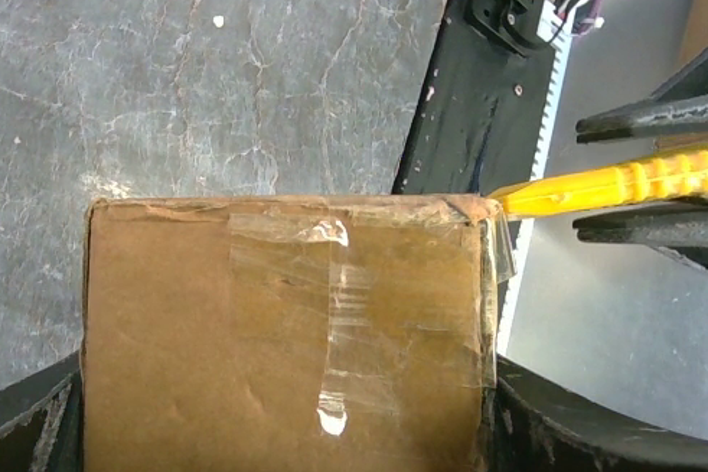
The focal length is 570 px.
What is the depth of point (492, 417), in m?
0.095
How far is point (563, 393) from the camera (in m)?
0.090
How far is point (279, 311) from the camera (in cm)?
9.4
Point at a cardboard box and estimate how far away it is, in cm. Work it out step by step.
Pixel: (289, 364)
Edges: (85, 399), (485, 399)
Span in the image = 485 - 85 = 400 px
Actual span ~ 6.7 cm
Distance from the camera = focal length * actual span / span in the image = 570 * 6.7 / 400 = 9.5 cm
